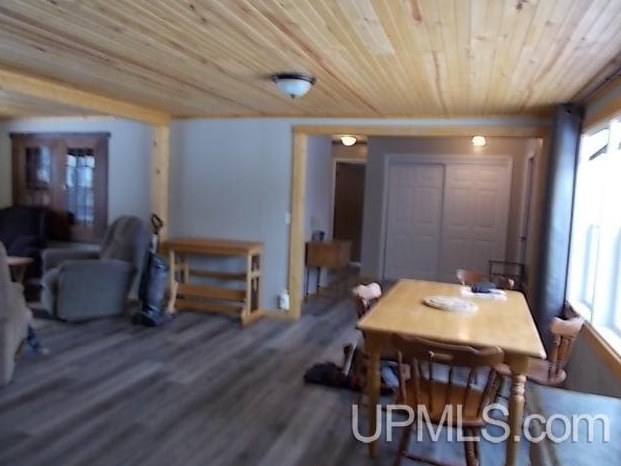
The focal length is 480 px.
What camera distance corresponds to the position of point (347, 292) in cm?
694

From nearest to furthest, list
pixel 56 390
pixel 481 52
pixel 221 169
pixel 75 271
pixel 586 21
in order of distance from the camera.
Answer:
pixel 586 21
pixel 481 52
pixel 56 390
pixel 75 271
pixel 221 169

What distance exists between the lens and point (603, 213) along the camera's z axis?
3333 mm

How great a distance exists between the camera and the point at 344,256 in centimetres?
642

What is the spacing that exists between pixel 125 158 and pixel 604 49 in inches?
197

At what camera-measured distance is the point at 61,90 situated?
13.1ft

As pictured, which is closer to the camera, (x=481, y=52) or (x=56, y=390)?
(x=481, y=52)

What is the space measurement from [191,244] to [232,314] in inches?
35.4

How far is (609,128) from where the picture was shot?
3.21m

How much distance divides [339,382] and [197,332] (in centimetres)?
177

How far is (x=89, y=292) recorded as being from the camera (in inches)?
187

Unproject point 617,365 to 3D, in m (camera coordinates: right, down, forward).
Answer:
(1.62, 0.70, 2.57)

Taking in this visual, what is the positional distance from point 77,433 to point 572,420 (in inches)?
101

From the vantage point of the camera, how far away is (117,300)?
4.94m

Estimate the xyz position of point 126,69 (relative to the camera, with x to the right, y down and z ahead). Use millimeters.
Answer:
(-1292, -1148, 3394)

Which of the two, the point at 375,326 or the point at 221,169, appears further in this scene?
the point at 221,169

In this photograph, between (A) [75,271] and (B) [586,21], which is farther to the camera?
(A) [75,271]

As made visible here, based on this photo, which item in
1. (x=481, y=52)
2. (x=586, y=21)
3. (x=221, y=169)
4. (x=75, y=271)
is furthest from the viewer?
(x=221, y=169)

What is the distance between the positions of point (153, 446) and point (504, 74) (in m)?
3.06

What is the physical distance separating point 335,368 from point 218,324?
1.78 meters

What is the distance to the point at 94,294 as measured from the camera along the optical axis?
4774mm

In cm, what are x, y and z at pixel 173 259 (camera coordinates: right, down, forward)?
(-150, 29, 530)

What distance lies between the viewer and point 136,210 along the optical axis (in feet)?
19.2
